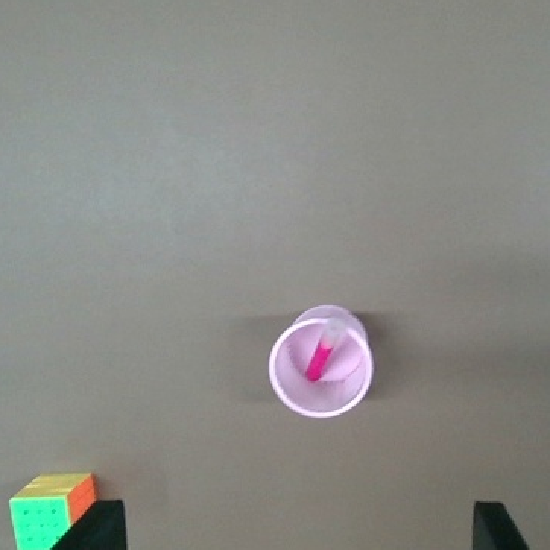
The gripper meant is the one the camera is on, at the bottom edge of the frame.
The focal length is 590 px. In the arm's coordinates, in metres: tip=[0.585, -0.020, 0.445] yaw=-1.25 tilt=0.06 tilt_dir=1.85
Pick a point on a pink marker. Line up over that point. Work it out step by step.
Pink marker: at (330, 335)
Going straight down, the gripper lands at: (352, 339)
Error right in the picture ≈ -0.019 m
Error up in the picture ≈ 0.010 m
Picture right, in the arm's axes = (cos(yaw), sin(yaw)) = (cos(-1.25), sin(-1.25)) = (0.315, -0.949)
Picture up, in the arm's axes = (-sin(yaw), cos(yaw)) = (0.949, 0.315)
Move = error right × picture right + error up × picture up = -0.019 × (0.315, -0.949) + 0.010 × (0.949, 0.315) = (0.004, 0.021) m
New position = tip + move = (0.585, -0.020) + (0.004, 0.021) = (0.589, 0.001) m
Distance to move = √(0.004² + 0.021²) = 0.021 m
Lined up before the move (within 0.02 m)? 0.021 ≥ 0.02, so no
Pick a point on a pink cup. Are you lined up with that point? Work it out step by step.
Pink cup: at (341, 388)
Going straight down, the gripper lands at: (352, 339)
Error right in the picture ≈ -0.012 m
Error up in the picture ≈ -0.046 m
Picture right, in the arm's axes = (cos(yaw), sin(yaw)) = (cos(-1.25), sin(-1.25)) = (0.315, -0.949)
Picture up, in the arm's axes = (-sin(yaw), cos(yaw)) = (0.949, 0.315)
Move = error right × picture right + error up × picture up = -0.012 × (0.315, -0.949) + (-0.046) × (0.949, 0.315) = (-0.047, -0.003) m
New position = tip + move = (0.585, -0.020) + (-0.047, -0.003) = (0.538, -0.023) m
Distance to move = √((-0.047)² + (-0.003)²) = 0.047 m
Lined up (within 0.02 m)? 0.047 ≥ 0.02, so no
